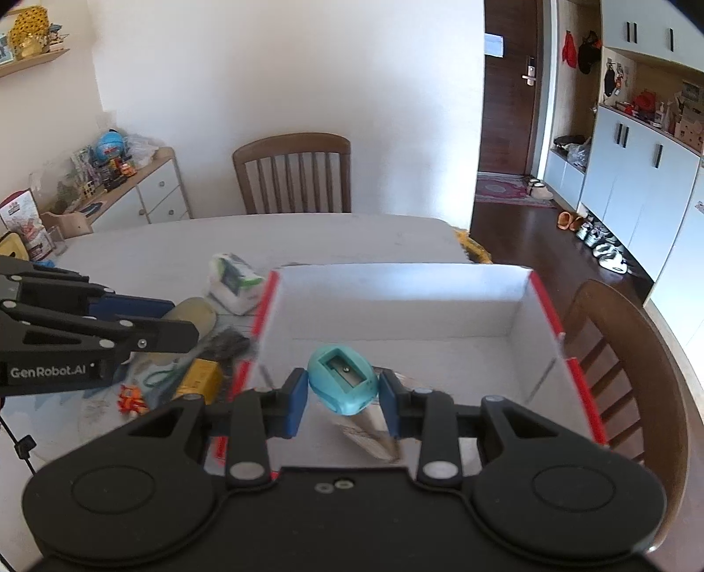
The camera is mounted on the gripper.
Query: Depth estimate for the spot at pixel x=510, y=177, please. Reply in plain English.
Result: The camera is separated from the spot at pixel x=510, y=177 by 264.1 centimetres.
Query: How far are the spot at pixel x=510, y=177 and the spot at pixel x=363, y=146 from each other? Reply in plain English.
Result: From the spot at pixel x=510, y=177 to the spot at pixel x=363, y=146 it is 213.9 centimetres.
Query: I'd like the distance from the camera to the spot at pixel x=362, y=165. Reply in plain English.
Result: The spot at pixel x=362, y=165 lies at roughly 123.7 centimetres from the camera.
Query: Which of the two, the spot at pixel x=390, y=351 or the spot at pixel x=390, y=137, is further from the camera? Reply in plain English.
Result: Of the spot at pixel x=390, y=351 and the spot at pixel x=390, y=137, the more distant from the viewpoint is the spot at pixel x=390, y=137.
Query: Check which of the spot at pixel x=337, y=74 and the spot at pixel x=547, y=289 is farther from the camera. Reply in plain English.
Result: Seen from the camera, of the spot at pixel x=337, y=74 and the spot at pixel x=547, y=289 the further one is the spot at pixel x=547, y=289.
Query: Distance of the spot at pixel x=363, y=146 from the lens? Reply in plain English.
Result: The distance from the camera to the spot at pixel x=363, y=146 is 118.3 centimetres.
